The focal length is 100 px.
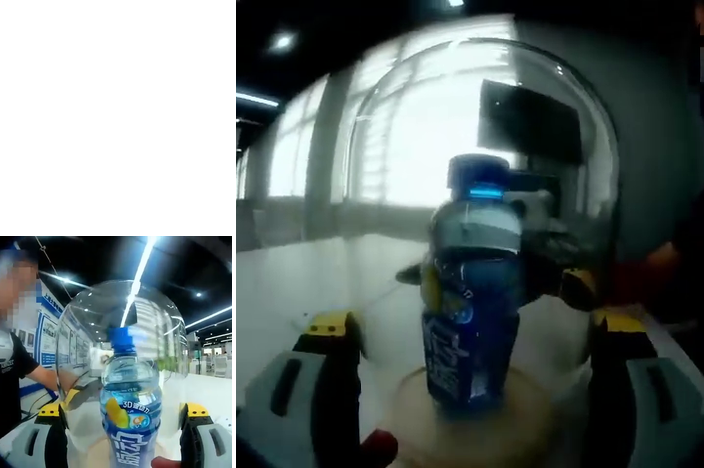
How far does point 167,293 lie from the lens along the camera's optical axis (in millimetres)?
2324

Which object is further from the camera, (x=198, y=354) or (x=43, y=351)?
(x=198, y=354)

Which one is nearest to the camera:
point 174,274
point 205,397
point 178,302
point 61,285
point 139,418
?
point 139,418

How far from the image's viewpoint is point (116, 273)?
1862mm

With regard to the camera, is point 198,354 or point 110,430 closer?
point 110,430

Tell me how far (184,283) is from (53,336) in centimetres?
361.6

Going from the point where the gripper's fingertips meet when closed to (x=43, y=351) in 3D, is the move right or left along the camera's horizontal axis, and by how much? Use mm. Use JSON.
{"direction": "left", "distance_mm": 1554}

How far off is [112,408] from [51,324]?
2607 millimetres

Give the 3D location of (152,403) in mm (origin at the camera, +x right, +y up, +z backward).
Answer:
(30, -44, -75)

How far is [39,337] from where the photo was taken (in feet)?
5.28

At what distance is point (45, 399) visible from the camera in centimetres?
153.0

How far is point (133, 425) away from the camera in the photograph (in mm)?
70

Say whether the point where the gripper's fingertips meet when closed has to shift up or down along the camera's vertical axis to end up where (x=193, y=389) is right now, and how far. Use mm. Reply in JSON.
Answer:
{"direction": "down", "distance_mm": 167}

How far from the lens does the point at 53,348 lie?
220.7 cm

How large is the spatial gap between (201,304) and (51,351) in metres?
4.64

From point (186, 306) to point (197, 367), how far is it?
2240 mm

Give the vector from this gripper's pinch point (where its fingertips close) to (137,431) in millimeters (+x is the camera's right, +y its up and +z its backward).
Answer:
(-2, -12, 56)

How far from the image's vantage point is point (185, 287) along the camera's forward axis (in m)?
1.86

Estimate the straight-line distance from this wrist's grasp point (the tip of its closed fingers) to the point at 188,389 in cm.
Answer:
56.6

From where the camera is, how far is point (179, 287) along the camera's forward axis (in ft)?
6.40

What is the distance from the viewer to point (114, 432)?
7.6 centimetres

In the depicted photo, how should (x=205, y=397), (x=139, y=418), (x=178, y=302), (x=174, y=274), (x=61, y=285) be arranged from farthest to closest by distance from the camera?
(x=178, y=302)
(x=61, y=285)
(x=174, y=274)
(x=205, y=397)
(x=139, y=418)

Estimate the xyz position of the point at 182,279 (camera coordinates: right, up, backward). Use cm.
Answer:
(161.0, 184.6, -164.5)

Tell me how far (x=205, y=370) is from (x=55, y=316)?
5.42 metres

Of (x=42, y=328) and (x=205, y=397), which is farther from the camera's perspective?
(x=42, y=328)

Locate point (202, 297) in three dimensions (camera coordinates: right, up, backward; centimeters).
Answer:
(258.1, 170.4, -192.2)

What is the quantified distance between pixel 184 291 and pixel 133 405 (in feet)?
10.63
